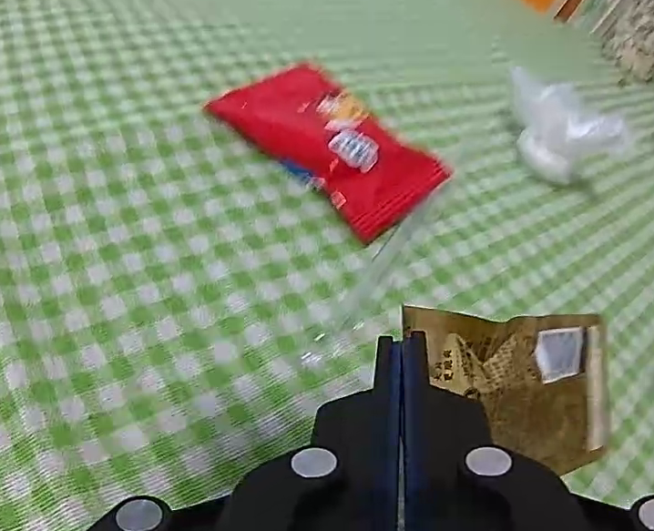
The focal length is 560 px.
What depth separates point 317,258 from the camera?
242 mm

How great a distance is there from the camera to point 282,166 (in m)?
0.270

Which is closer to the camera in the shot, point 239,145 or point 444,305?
point 444,305

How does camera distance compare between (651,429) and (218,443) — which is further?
(651,429)

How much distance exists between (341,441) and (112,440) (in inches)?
4.38

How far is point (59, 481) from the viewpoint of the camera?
0.507 feet

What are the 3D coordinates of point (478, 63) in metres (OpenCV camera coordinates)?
(0.118, -0.160, 0.413)

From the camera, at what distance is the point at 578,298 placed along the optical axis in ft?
0.881

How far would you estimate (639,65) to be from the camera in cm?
50.7

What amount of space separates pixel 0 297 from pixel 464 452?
0.581ft

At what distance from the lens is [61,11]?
0.310 m

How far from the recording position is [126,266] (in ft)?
0.695

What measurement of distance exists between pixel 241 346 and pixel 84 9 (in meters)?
0.259

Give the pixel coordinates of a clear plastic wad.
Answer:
(555, 128)

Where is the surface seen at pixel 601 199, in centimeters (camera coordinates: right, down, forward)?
(18.0, -4.2, 33.7)

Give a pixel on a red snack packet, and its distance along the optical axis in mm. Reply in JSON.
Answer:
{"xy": [328, 146], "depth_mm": 250}

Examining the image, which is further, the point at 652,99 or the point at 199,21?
the point at 652,99

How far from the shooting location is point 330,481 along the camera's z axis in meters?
0.077

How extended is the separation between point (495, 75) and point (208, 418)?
0.347 metres

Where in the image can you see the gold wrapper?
(522,382)
